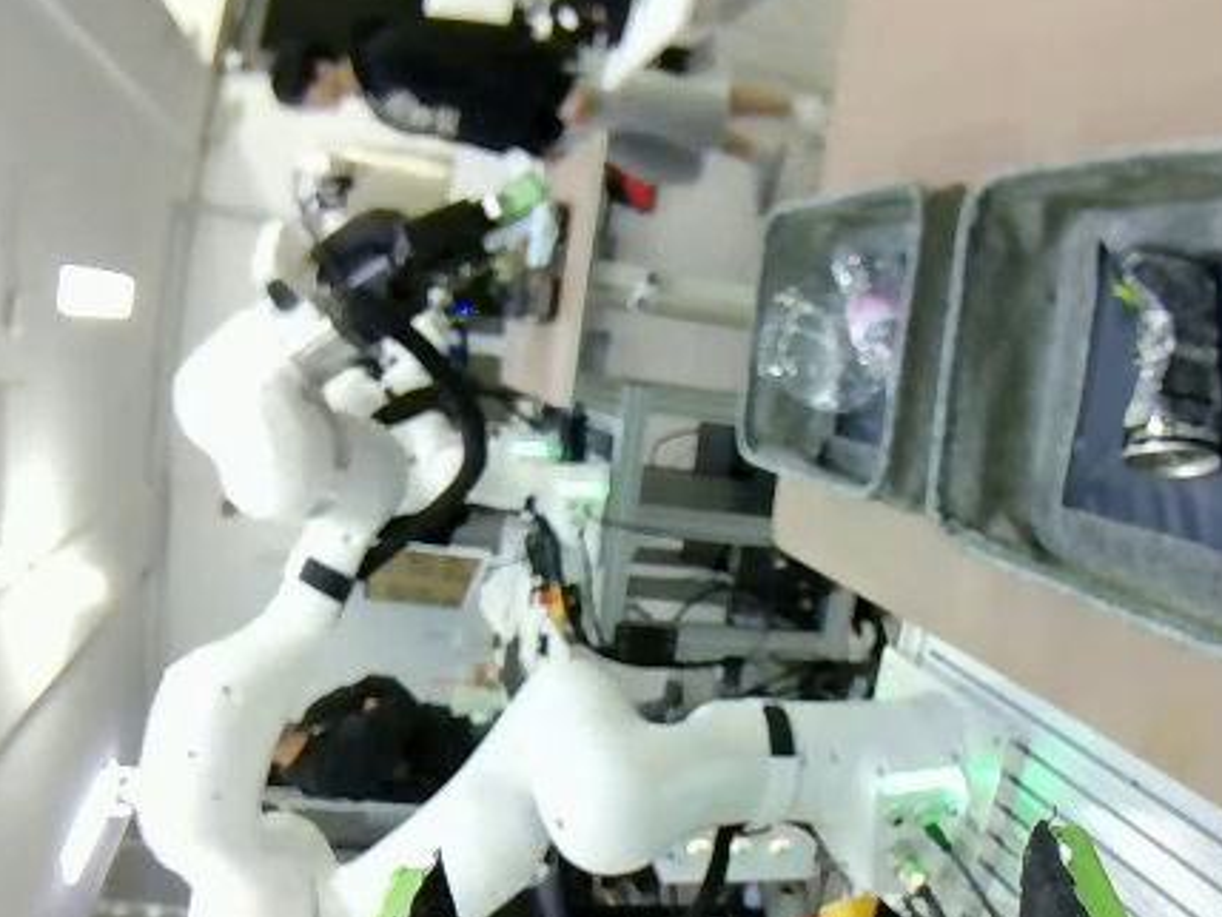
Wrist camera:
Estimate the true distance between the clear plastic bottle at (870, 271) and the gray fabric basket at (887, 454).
0.21 m.

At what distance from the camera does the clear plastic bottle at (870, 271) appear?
0.79 m.

